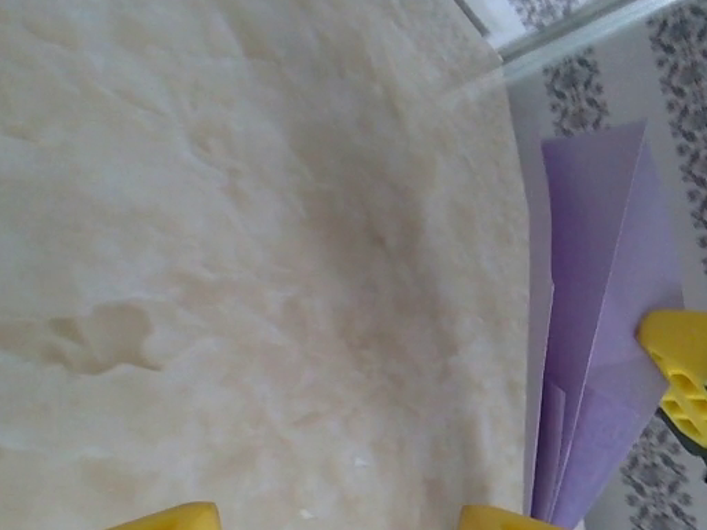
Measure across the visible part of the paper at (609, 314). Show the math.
Real span ≈ 15.1 cm
Endpoints: (604, 483), (615, 130)
Apparent span = √((615 − 604)² + (483 − 130)²) = 353 px
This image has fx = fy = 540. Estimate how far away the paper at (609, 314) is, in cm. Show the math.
Distance from the camera = focal length × real span / apparent span = 540 × 15.1 / 353 = 23.1 cm
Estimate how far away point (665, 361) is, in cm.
22.5
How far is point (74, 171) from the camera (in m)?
0.201
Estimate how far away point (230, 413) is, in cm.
23.9
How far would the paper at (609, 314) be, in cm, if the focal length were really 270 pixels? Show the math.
Distance from the camera = focal length × real span / apparent span = 270 × 15.1 / 353 = 11.5 cm
